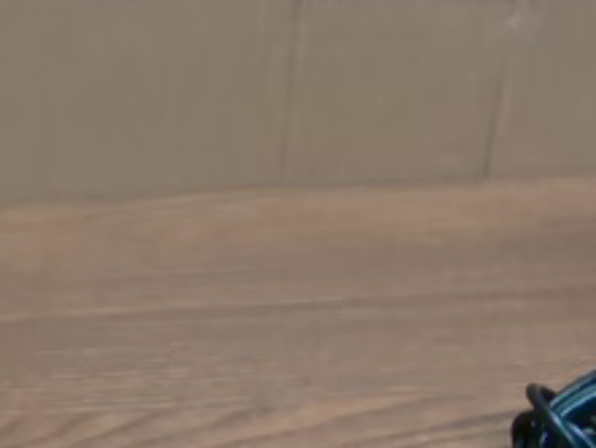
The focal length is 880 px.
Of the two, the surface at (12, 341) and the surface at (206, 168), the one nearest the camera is the surface at (12, 341).
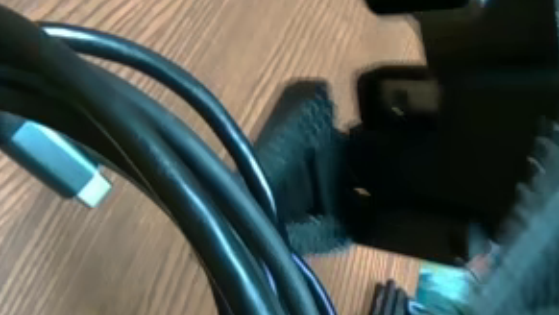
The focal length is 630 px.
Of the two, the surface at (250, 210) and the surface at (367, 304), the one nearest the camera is the surface at (250, 210).
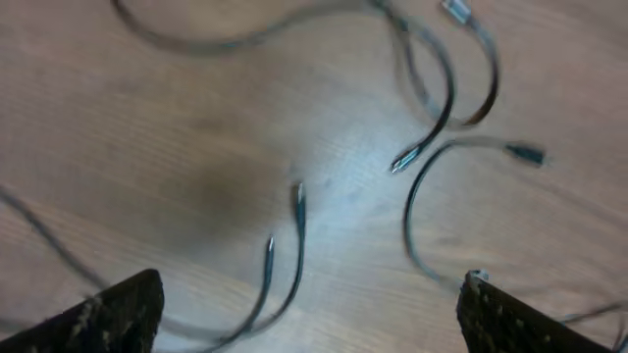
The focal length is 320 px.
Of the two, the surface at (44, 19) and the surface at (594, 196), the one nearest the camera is the surface at (44, 19).
